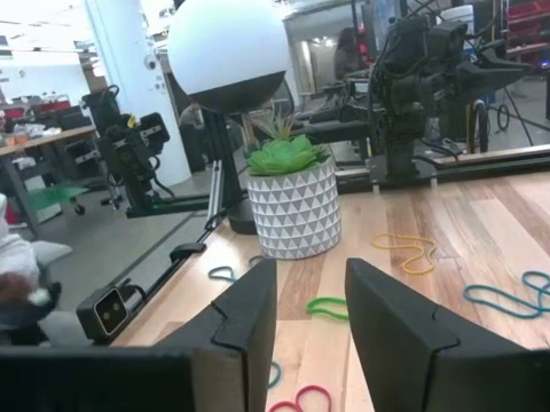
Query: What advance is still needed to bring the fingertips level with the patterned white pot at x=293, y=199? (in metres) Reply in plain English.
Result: The patterned white pot at x=293, y=199 lies ahead of the gripper tips, along the gripper axis, by 0.382 metres.
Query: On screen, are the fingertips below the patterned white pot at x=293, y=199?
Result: Yes.
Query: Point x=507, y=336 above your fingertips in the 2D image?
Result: No.
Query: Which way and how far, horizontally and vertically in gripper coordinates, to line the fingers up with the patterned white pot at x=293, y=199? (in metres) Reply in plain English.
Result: In gripper coordinates, pointing the fingers straight at the patterned white pot at x=293, y=199 calls for a shift of 0.012 metres to the right and 0.111 metres down.
